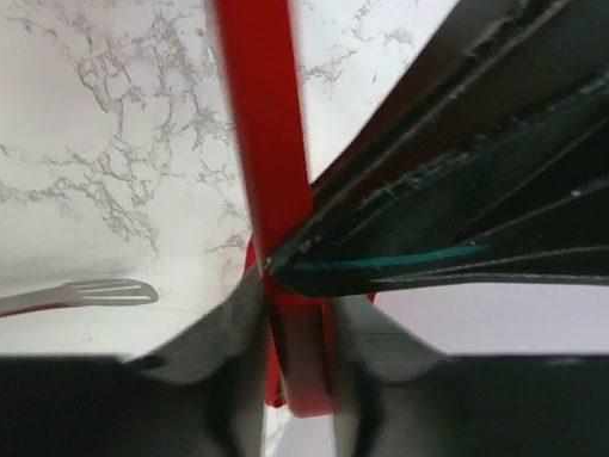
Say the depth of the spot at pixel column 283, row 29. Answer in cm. 7.2 centimetres
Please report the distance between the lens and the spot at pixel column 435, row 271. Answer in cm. 9.6 centimetres
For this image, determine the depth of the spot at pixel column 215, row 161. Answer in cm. 37.1 centimetres
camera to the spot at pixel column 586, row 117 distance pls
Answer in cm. 7.8 centimetres
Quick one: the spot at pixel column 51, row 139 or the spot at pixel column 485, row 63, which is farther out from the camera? The spot at pixel column 51, row 139
